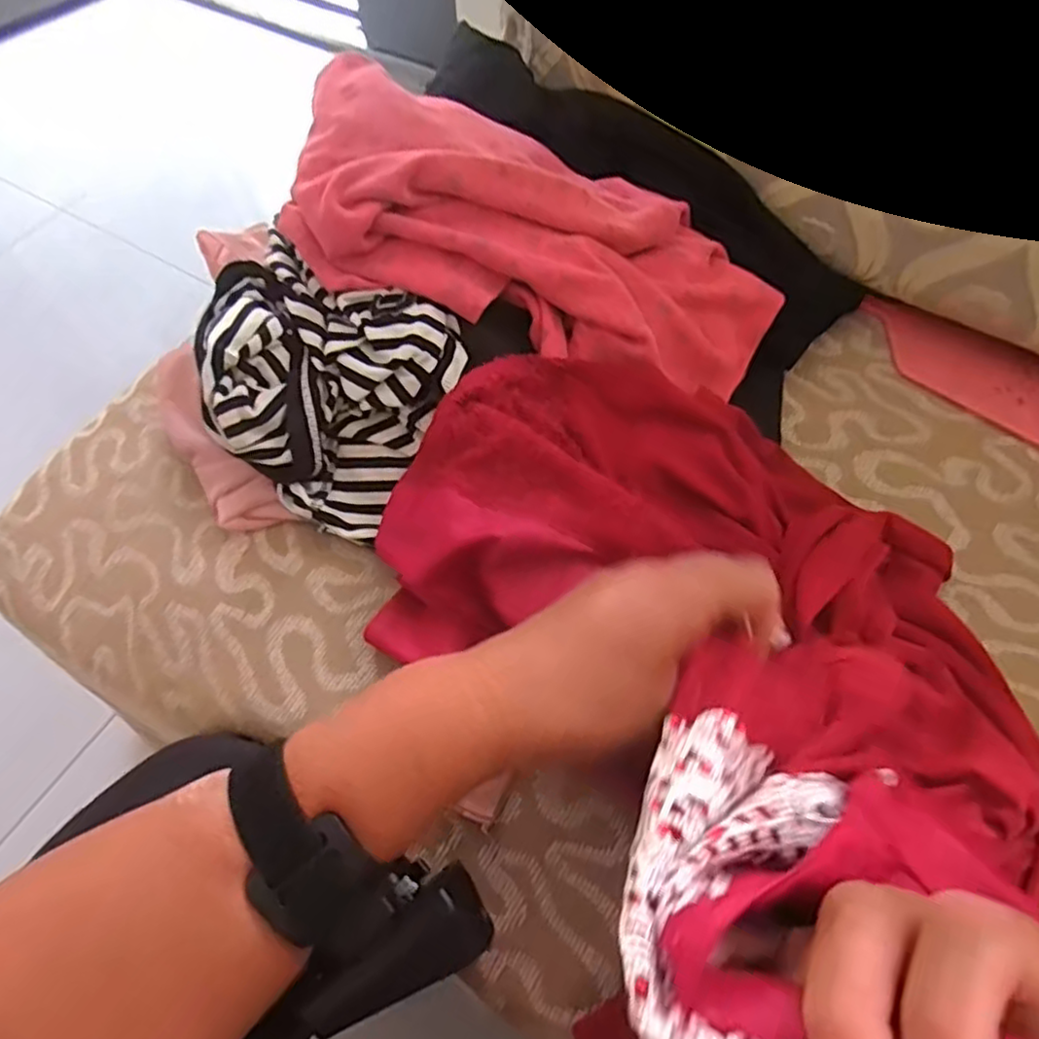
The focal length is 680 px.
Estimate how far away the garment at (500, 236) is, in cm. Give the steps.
Edges: (300, 153), (750, 356)
Real span ≈ 32.0 cm
Span in pixels = √((750 - 300)² + (356 - 153)²) = 494 px
Depth = focal length · real span / span in pixels = 680 · 32.0 / 494 = 44.0 cm
